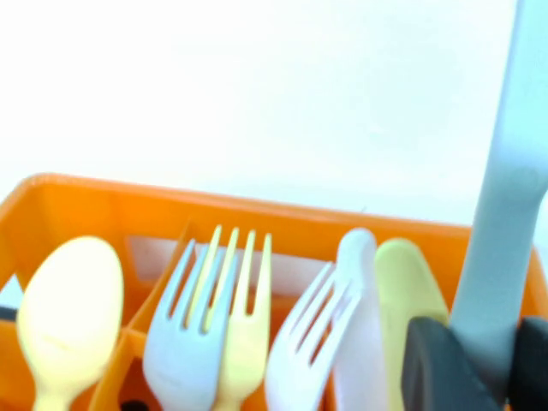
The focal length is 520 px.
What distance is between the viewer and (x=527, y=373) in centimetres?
11.1

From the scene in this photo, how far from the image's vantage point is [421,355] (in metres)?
0.10

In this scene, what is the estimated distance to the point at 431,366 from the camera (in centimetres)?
9.2

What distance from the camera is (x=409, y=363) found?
0.11 m

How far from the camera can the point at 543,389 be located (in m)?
0.10

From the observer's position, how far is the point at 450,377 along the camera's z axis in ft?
0.29

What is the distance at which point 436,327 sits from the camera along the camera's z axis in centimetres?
10.8

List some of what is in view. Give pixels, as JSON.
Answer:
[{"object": "yellow spoon", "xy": [69, 312]}, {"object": "orange holder", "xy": [112, 206]}, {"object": "grey knife", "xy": [507, 206]}]
